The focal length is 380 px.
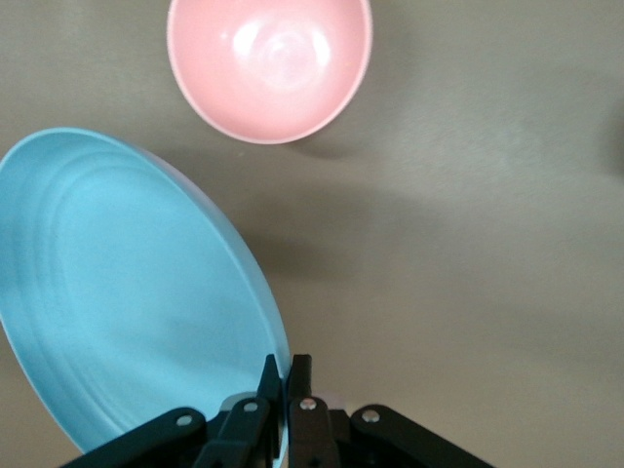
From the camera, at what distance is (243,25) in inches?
10.92

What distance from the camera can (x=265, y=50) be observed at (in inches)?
11.21

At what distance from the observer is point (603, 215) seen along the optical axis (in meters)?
0.291

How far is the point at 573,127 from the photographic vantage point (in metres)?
0.279

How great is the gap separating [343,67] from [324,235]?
131 mm

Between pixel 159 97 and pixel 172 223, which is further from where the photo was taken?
pixel 159 97

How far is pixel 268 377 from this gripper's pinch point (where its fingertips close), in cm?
2.7

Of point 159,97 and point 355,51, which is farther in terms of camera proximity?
point 159,97

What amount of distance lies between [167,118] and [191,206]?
0.206 m

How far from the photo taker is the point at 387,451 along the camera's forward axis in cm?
9.7

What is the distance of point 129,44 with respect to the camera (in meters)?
0.304

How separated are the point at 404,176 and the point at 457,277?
95 mm

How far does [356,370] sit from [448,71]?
10.24 inches

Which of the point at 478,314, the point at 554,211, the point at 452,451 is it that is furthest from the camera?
the point at 478,314

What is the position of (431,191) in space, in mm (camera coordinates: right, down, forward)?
(93, -35, 301)

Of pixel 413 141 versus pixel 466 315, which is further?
pixel 466 315

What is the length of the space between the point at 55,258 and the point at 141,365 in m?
0.066

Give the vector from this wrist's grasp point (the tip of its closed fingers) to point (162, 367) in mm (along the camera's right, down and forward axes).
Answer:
(-63, 4, 18)

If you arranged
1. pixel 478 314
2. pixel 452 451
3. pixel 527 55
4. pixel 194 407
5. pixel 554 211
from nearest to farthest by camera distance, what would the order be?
pixel 452 451, pixel 194 407, pixel 527 55, pixel 554 211, pixel 478 314

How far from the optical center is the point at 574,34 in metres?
0.266

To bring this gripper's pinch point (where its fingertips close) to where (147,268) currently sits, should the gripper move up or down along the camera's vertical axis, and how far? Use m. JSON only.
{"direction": "up", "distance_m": 0.045}

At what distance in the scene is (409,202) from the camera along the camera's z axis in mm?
305

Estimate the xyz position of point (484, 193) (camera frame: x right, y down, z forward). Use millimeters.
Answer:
(134, -33, 297)

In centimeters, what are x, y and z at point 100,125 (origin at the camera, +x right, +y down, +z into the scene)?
(-18.3, -9.5, 32.1)

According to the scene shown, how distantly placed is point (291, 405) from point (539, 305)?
0.274 meters

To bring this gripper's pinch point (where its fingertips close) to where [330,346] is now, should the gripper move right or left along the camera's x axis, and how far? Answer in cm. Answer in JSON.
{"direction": "right", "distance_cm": 2.5}

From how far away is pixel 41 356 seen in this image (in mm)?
190
